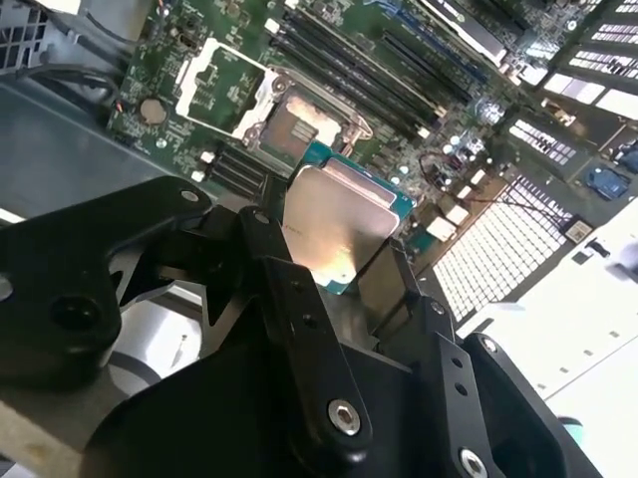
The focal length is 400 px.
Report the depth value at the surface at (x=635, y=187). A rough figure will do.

The range from the camera to the surface at (x=635, y=187) is 225 millimetres.

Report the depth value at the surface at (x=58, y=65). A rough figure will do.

The range from the camera to the surface at (x=58, y=65) is 321 millimetres.

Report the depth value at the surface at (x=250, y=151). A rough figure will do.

The range from the camera to the surface at (x=250, y=151) is 345 millimetres.

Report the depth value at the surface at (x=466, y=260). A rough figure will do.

The range from the camera to the surface at (x=466, y=260) is 328 millimetres.

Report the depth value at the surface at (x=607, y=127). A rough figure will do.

The range from the camera to the surface at (x=607, y=127) is 243 millimetres.

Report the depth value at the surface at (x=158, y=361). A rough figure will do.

The range from the camera to the surface at (x=158, y=361) is 421 millimetres.

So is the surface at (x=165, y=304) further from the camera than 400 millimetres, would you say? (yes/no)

no

